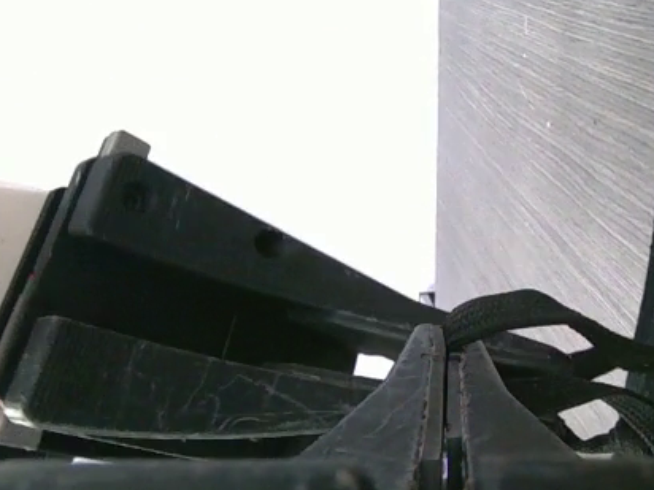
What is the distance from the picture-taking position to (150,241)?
0.166 m

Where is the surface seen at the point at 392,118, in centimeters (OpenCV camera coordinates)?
(7.2, -13.5, 73.5)

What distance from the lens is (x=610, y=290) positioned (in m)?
0.302

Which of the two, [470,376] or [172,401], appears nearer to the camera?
[470,376]

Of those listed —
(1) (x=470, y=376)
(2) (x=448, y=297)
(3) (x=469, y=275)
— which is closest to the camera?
(1) (x=470, y=376)

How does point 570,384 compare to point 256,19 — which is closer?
point 570,384

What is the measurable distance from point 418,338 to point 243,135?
632 millimetres

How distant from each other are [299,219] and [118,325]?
0.617 m

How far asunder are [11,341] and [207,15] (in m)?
0.580

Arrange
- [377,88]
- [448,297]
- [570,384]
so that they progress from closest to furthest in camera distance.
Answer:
[570,384]
[448,297]
[377,88]

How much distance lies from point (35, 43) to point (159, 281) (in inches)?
23.59

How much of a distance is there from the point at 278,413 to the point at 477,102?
0.403 m

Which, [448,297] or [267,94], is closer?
[448,297]

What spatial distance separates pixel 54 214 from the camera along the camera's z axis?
0.179 meters

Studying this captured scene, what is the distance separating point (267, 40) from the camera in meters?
0.699

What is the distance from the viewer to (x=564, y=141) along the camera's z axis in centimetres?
34.6

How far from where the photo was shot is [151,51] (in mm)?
700

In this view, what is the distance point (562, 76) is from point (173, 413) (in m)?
0.268

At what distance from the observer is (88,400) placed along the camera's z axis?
0.157 metres

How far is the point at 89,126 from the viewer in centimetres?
72.8

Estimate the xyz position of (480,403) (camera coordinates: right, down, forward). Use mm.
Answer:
(21, 22, 93)

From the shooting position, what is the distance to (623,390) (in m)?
0.159

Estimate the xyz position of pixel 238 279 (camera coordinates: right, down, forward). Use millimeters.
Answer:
(-20, 8, 169)
